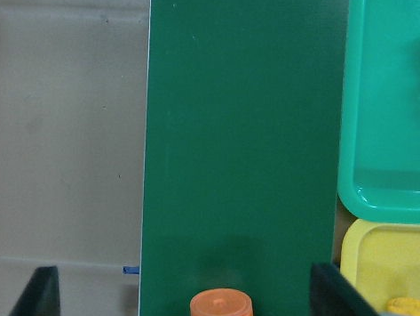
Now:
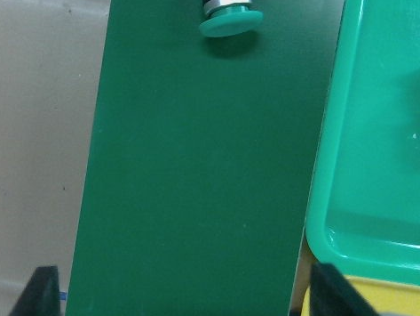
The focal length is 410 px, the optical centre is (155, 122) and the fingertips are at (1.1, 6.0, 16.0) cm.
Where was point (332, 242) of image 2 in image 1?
[361, 196]
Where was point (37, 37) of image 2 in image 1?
[81, 48]
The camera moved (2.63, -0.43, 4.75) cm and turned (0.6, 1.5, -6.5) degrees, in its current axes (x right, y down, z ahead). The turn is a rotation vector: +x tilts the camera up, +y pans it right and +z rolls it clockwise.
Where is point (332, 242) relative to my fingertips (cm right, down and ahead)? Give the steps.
Match in image 1: (361, 196)
Lens distortion: small
With the camera's turn undone = (361, 196) rotated by (-0.6, -1.5, 6.5) degrees = (338, 222)
Shift in y = 222 - 242 = -20 px
Pixels from centre = 222 - 122 = 100 px
Depth = (focal length * move down - pixels from centre * move ahead) / shift = (410 * (-0.43) - 100 * 4.75) / (-20) = (-176.3 - 475) / (-20) = -651.3 / (-20) = 32.6 cm
Right of the camera = (x - centre x) * depth / focal length = (332 - 155) * 32.6 / 410 = 14.1 cm
Down from the camera = (y - centre y) * depth / focal length = (242 - 122) * 32.6 / 410 = 9.5 cm
From the fingertips = (right, down, depth) - fingertips = (14.1, 9.5, 32.6) - (1.1, 6.0, 16.0) = (13.0, 3.5, 16.6) cm
Between the fingers? no
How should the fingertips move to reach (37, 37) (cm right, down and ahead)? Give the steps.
Match in image 1: (81, 48)
Lens distortion: small
With the camera's turn undone = (81, 48) rotated by (-0.6, -1.5, 6.5) degrees = (79, 44)
Shift in x = 79 - 37 = 42 px
Pixels from centre = 79 - 155 = -76 px
Depth = (focal length * move right - pixels from centre * move ahead) / shift = (410 * 2.63 - (-76) * 4.75) / 42 = (1078.3 - (-361)) / 42 = 1439.3 / 42 = 34.3 cm
Right of the camera = (x - centre x) * depth / focal length = (37 - 155) * 34.3 / 410 = -9.9 cm
Down from the camera = (y - centre y) * depth / focal length = (37 - 122) * 34.3 / 410 = -7.1 cm
From the fingertips = (right, down, depth) - fingertips = (-9.9, -7.1, 34.3) - (1.1, 6.0, 16.0) = (-11.0, -13.1, 18.3) cm
Between the fingers? no
